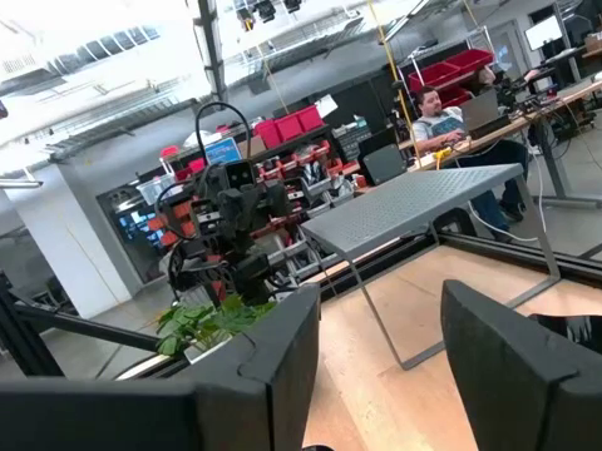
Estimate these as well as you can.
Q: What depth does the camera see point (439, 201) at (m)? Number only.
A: 0.441
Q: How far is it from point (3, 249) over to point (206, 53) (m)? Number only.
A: 2.921
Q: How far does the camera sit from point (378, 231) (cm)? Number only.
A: 44.1
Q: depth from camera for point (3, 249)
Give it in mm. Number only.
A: 4434
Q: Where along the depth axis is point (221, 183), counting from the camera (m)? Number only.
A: 0.635
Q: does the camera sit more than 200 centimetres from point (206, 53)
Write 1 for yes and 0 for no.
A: 1
